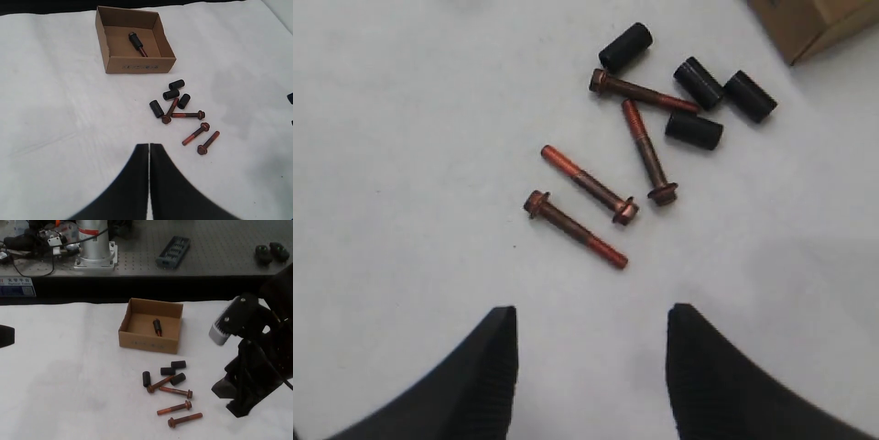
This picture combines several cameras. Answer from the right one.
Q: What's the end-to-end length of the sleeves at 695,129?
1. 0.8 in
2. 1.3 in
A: 2
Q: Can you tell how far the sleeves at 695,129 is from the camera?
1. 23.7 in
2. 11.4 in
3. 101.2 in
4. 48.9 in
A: 2
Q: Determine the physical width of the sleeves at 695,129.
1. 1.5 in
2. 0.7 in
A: 2
